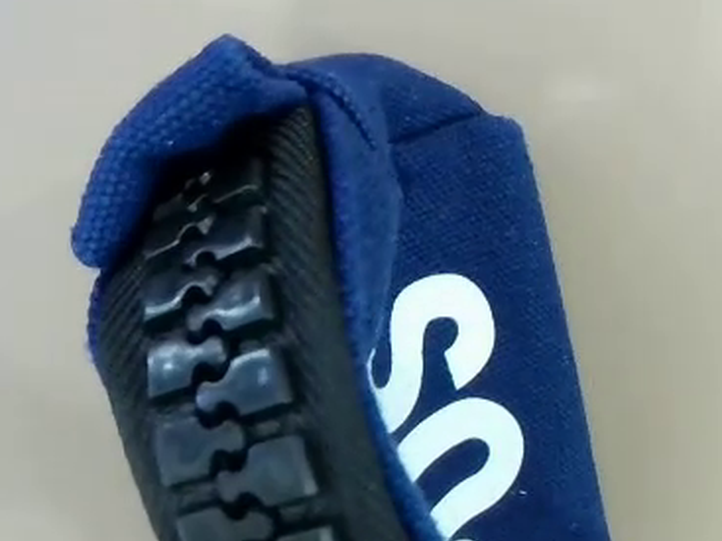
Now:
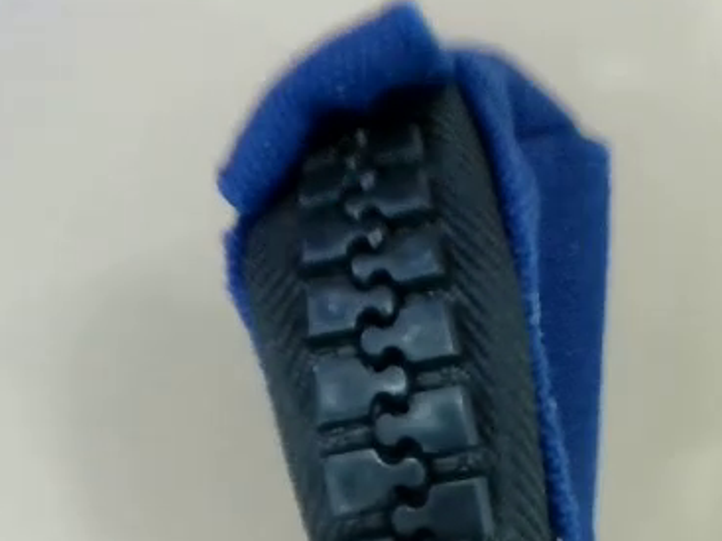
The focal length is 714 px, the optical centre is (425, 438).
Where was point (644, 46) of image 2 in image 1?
[628, 76]
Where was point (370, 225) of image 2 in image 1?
moved
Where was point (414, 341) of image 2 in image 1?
moved
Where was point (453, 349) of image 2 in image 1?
moved
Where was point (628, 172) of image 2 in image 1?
[577, 253]
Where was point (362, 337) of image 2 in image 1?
moved
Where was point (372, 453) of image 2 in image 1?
moved
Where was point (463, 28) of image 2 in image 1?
[368, 18]
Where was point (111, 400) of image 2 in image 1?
out of view
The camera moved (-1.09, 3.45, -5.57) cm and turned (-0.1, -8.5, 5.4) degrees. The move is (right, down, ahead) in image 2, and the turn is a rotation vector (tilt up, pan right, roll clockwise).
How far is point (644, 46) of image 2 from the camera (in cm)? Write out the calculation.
Match in image 1: (628, 76)
Lens distortion: too large to triangulate
Estimated depth ≈ 16.7 cm
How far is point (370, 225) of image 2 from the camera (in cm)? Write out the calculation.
Match in image 1: it moved, so can't triangulate
Estimated depth ≈ 6.4 cm
